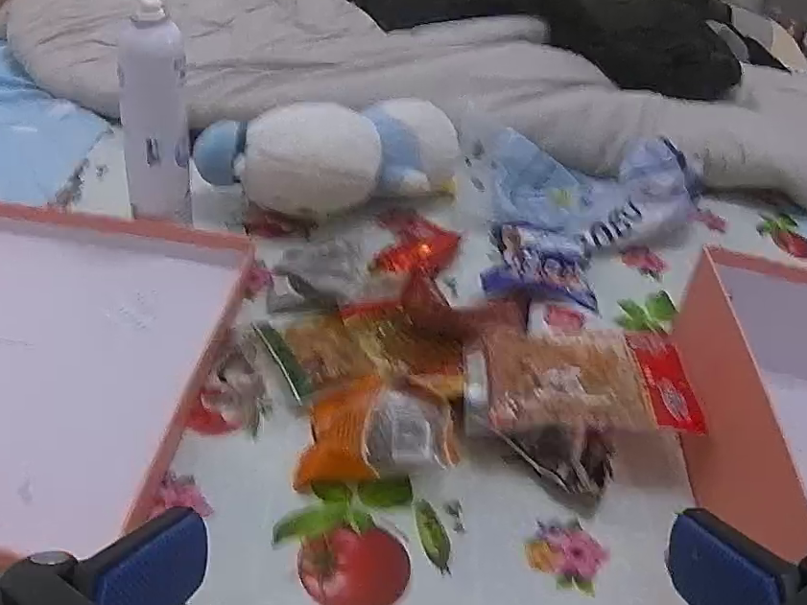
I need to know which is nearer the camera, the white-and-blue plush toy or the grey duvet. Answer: white-and-blue plush toy
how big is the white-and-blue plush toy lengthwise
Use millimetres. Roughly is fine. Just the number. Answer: 253
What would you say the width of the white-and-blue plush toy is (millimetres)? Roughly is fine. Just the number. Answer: 109
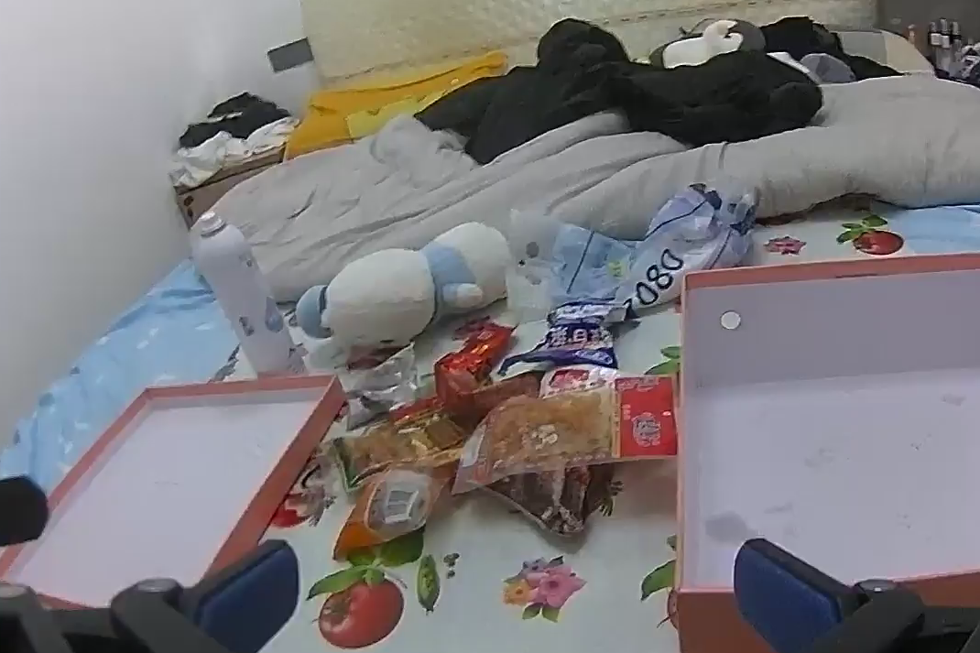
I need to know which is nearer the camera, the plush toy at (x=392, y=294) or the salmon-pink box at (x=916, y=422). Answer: salmon-pink box
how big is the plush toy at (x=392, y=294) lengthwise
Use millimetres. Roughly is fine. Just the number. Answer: 261
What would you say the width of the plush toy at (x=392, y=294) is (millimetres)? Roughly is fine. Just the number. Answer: 102
